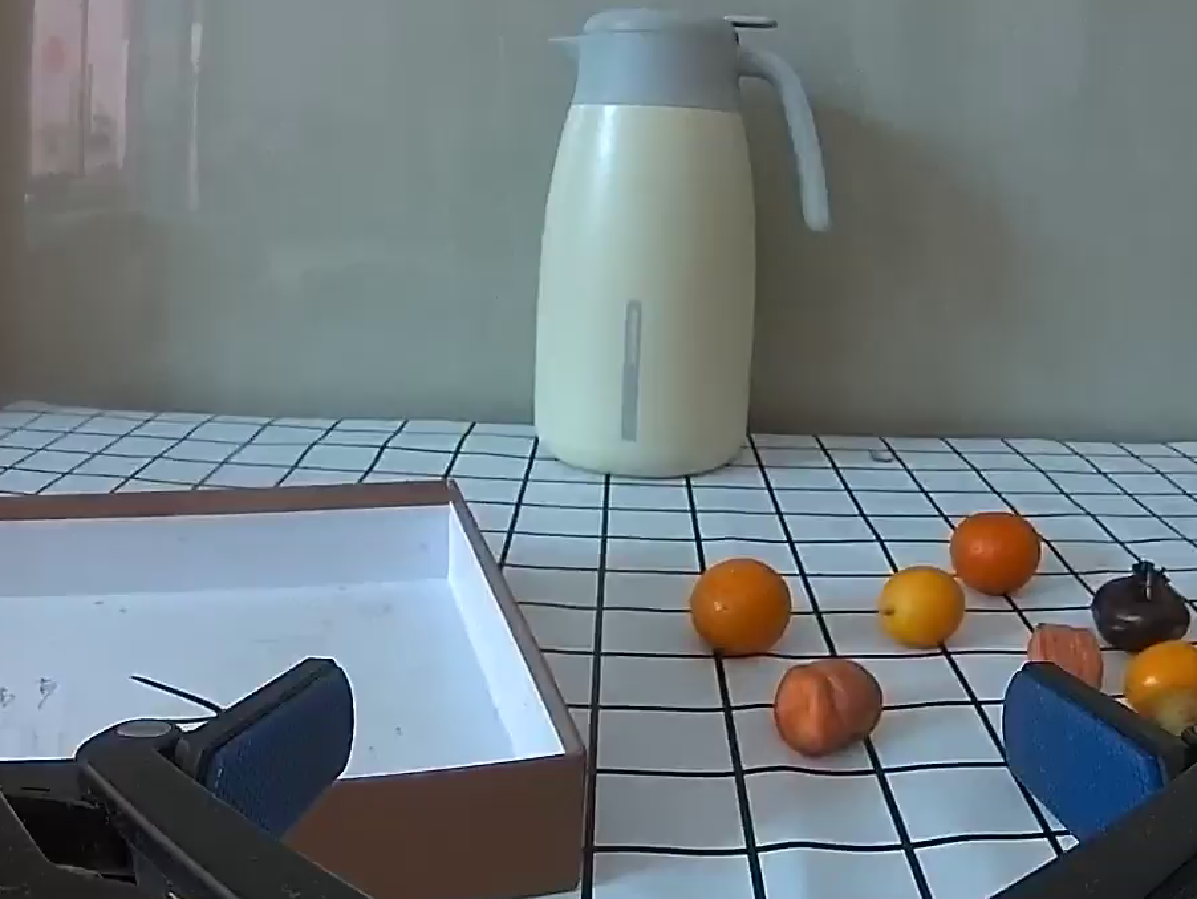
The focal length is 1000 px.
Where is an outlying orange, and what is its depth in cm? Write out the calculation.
Location: (739, 606)
Opposite edges: (689, 607), (792, 607)
Span in pixels = 792 - 689 = 103 px
Actual span ≈ 4.1 cm
Distance from the camera = focal length · actual span / span in pixels = 1000 · 4.1 / 103 = 39.8 cm
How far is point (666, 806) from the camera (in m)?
0.294
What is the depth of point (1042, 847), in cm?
27.4
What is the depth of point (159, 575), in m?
0.387
